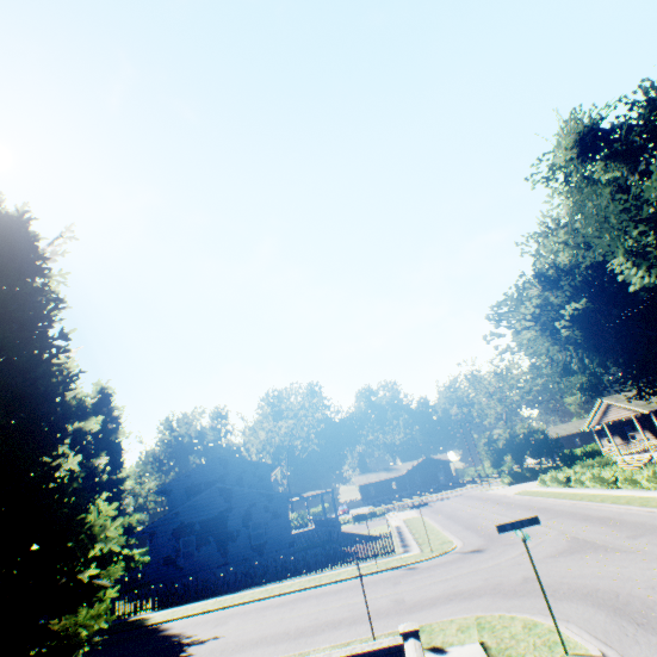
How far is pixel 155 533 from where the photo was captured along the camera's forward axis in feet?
91.2

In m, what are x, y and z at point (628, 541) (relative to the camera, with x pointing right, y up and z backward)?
(11.30, -8.03, -14.54)

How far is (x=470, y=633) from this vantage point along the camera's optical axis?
9.82 metres

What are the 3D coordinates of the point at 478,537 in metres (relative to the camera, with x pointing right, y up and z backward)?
(8.62, -11.98, -22.11)

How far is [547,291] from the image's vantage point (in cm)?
2498

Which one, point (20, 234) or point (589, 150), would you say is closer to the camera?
point (20, 234)

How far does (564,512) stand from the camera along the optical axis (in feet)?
76.6

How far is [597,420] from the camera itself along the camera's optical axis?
40.7m

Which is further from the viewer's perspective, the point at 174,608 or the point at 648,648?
the point at 174,608

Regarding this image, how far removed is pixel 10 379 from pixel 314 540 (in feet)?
113

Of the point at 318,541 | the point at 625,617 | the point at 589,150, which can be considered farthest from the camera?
the point at 318,541

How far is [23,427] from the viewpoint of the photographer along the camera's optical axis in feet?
34.2

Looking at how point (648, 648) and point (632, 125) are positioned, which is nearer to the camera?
point (648, 648)

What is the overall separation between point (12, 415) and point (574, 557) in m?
19.1

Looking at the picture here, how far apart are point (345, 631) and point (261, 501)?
1911cm

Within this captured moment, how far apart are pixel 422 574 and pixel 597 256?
17536 millimetres

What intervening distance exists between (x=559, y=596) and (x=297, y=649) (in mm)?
7933

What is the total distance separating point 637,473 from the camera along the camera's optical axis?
24587mm

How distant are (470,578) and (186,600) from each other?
697 inches

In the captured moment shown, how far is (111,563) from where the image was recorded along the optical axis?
968 inches

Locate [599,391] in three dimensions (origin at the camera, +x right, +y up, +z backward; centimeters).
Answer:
(1847, -432, -2624)

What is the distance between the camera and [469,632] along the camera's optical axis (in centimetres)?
991

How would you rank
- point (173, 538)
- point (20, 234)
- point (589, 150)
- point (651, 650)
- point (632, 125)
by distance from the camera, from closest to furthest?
point (651, 650), point (20, 234), point (632, 125), point (589, 150), point (173, 538)
